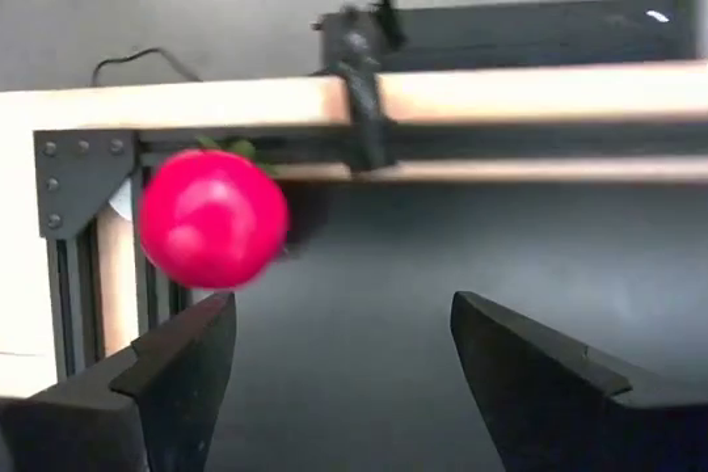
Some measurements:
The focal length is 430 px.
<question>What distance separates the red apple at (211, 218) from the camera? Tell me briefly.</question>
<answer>The red apple at (211, 218) is at a depth of 18.1 cm.</answer>
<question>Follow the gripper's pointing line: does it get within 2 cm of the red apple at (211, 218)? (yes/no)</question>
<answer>No.</answer>
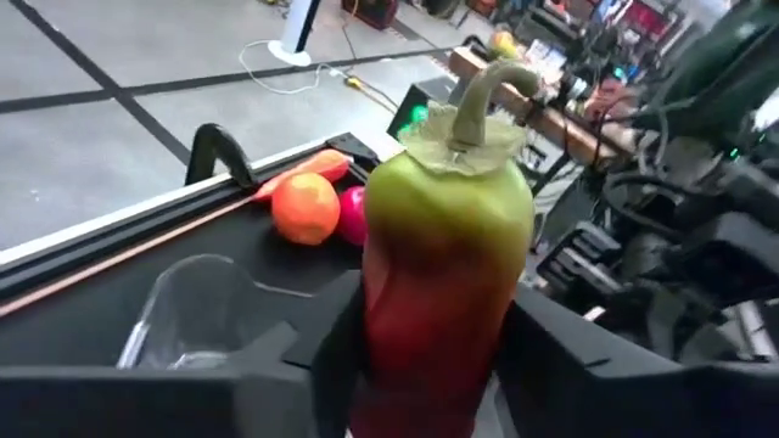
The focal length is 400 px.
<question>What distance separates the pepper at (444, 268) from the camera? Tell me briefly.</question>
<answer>The pepper at (444, 268) is at a depth of 7.4 cm.</answer>
